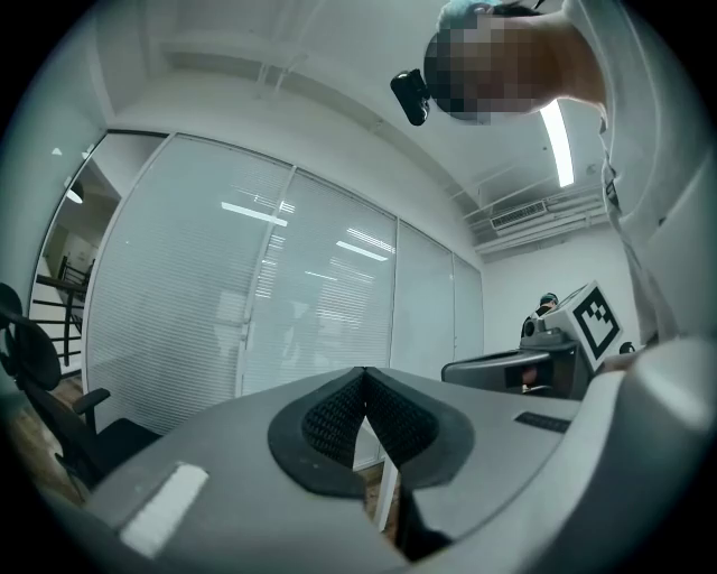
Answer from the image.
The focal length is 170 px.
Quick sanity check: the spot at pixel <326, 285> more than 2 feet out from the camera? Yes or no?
Yes
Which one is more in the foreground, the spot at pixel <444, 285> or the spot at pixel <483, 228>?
The spot at pixel <444, 285>
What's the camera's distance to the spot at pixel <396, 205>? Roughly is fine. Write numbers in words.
Six feet
